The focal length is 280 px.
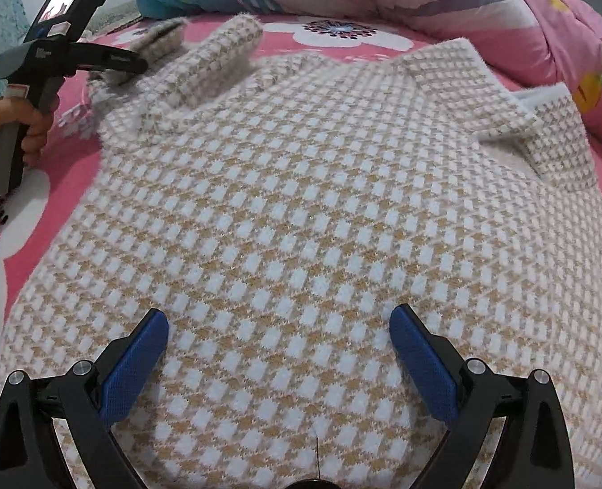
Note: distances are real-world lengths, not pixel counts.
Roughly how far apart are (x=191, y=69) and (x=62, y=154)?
15.8cm

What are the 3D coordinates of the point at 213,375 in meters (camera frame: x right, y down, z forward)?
(-0.034, 0.053, 0.098)

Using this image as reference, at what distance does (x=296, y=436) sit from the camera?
8.5cm

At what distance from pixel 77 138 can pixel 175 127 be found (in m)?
0.139

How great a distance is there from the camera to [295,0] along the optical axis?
40.3 centimetres

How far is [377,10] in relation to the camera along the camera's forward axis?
416mm

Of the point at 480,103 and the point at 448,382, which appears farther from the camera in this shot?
the point at 480,103

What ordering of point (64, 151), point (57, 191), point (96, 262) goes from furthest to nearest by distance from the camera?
point (64, 151) → point (57, 191) → point (96, 262)

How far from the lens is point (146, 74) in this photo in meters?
0.205

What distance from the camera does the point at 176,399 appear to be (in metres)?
0.091

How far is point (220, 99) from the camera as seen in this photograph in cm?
19.2

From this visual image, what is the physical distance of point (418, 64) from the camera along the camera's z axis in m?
0.219

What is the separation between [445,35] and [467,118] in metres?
0.360

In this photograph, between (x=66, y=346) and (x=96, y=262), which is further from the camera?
(x=96, y=262)

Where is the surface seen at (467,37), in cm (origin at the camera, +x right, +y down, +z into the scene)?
(32.5, -37.9, 33.5)

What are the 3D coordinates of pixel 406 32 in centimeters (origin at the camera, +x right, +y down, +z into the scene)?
(21.9, -41.0, 39.5)

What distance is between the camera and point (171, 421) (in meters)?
0.085

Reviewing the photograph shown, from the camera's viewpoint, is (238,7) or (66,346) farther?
(238,7)

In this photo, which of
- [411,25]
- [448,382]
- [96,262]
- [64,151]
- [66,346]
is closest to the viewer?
[448,382]

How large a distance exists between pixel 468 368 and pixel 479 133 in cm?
20.9

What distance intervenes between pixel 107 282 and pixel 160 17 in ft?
2.680

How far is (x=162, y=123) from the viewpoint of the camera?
0.559 ft
